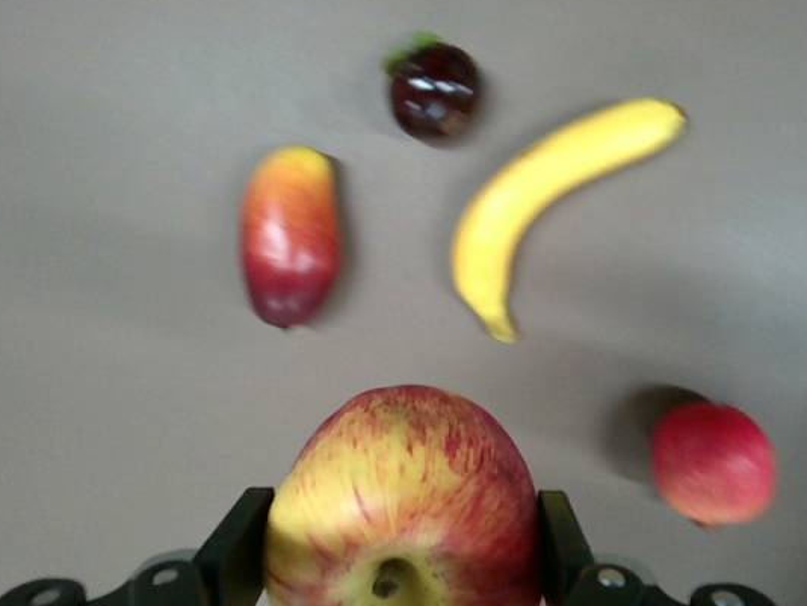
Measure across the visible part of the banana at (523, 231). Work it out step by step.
Actual size: about 16.6 cm
Edge pixels: (467, 302), (629, 100)
Size in the image = sqrt((629 - 467)^2 + (302 - 100)^2) = 259 px
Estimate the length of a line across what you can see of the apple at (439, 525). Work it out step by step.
Actual size: about 6.3 cm
Edge pixels: (268, 525), (535, 525)
Size in the image = 535 - 268 = 267 px
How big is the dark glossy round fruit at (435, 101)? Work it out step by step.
Actual size: about 5.6 cm
Edge pixels: (435, 43), (435, 138)
Size in the image = 138 - 43 = 95 px
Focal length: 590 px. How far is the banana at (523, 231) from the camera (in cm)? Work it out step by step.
Depth = focal length * actual size / size in the image = 590 * 16.6 / 259 = 37.8 cm
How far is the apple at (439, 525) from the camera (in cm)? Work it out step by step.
Depth = focal length * actual size / size in the image = 590 * 6.3 / 267 = 13.9 cm
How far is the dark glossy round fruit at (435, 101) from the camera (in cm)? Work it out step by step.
Depth = focal length * actual size / size in the image = 590 * 5.6 / 95 = 34.8 cm
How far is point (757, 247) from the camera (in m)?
0.402
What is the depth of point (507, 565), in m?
0.132
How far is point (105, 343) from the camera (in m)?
0.456
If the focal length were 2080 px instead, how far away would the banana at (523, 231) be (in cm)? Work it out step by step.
Depth = focal length * actual size / size in the image = 2080 * 16.6 / 259 = 133.3 cm
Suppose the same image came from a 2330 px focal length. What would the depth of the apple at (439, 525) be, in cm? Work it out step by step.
Depth = focal length * actual size / size in the image = 2330 * 6.3 / 267 = 55.0 cm
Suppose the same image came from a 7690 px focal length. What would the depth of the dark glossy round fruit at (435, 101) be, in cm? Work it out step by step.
Depth = focal length * actual size / size in the image = 7690 * 5.6 / 95 = 453.3 cm
